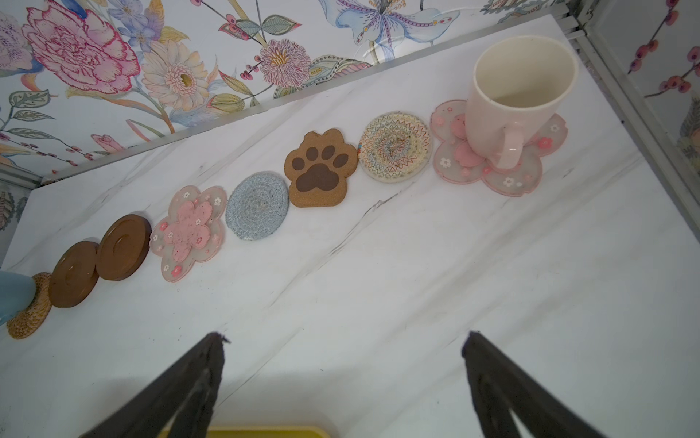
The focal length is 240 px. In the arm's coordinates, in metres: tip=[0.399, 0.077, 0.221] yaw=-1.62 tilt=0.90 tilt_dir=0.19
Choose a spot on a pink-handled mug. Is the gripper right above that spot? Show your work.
Pink-handled mug: at (518, 95)
Going straight down, the gripper lands at: (390, 326)
Error right in the image ≈ 0.166 m
Error up in the image ≈ 0.221 m
Image right, in the arm's axes = (cos(yaw), sin(yaw)) = (cos(-1.62), sin(-1.62)) = (-0.049, -0.999)
Image up, in the arm's axes = (-sin(yaw), cos(yaw)) = (0.999, -0.049)
Move = error right × image right + error up × image up = 0.166 × (-0.049, -0.999) + 0.221 × (0.999, -0.049) = (0.213, -0.177) m
Target = tip + move = (0.399, 0.077) + (0.213, -0.177) = (0.612, -0.100) m
Distance to move = √(0.213² + (-0.177)²) = 0.277 m
Lined up (within 0.02 m)? 0.277 ≥ 0.02, so no
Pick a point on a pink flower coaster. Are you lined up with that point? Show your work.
Pink flower coaster: at (503, 178)
Going straight down, the gripper lands at: (390, 326)
Error right in the image ≈ 0.149 m
Error up in the image ≈ 0.152 m
Image right, in the arm's axes = (cos(yaw), sin(yaw)) = (cos(-1.62), sin(-1.62)) = (-0.049, -0.999)
Image up, in the arm's axes = (-sin(yaw), cos(yaw)) = (0.999, -0.049)
Move = error right × image right + error up × image up = 0.149 × (-0.049, -0.999) + 0.152 × (0.999, -0.049) = (0.145, -0.156) m
Target = tip + move = (0.399, 0.077) + (0.145, -0.156) = (0.544, -0.079) m
Distance to move = √(0.145² + (-0.156)²) = 0.213 m
Lined up (within 0.02 m)? 0.213 ≥ 0.02, so no
